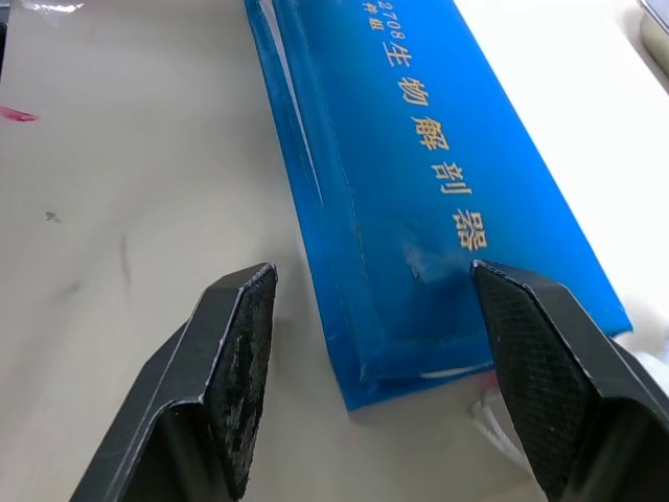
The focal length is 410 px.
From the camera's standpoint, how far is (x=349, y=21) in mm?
140

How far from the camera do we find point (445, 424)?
9.9 centimetres

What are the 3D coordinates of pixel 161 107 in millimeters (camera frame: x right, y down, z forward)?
(-52, -43, 125)

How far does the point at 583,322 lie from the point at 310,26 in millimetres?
124

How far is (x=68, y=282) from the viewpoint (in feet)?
0.311

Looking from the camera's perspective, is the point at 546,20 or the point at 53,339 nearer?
the point at 53,339

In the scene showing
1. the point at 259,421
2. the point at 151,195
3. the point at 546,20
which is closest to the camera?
the point at 259,421

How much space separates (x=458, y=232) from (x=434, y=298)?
0.021 meters

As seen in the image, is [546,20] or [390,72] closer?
[390,72]

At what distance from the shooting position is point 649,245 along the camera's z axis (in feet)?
0.496

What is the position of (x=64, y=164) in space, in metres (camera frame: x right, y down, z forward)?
(-0.071, -0.022, 0.108)

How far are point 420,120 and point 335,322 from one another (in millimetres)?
67

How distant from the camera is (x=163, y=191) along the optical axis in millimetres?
112

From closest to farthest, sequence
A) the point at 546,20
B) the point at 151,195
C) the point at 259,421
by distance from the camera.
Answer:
the point at 259,421, the point at 151,195, the point at 546,20

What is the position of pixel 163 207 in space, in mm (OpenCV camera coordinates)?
(-45, -11, 110)

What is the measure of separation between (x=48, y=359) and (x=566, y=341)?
99 mm

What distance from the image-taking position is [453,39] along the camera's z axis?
0.510 feet

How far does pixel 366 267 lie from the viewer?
9.9 centimetres

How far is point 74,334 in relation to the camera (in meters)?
0.090

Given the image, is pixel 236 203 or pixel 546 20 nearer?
pixel 236 203

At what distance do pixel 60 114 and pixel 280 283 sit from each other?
0.260ft

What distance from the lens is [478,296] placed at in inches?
3.87

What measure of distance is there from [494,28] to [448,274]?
0.156 m
